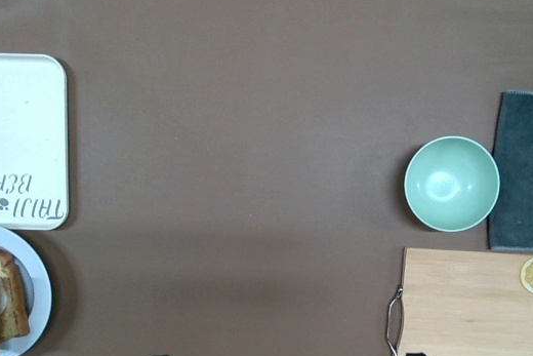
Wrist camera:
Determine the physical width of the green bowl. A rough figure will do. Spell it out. five inches
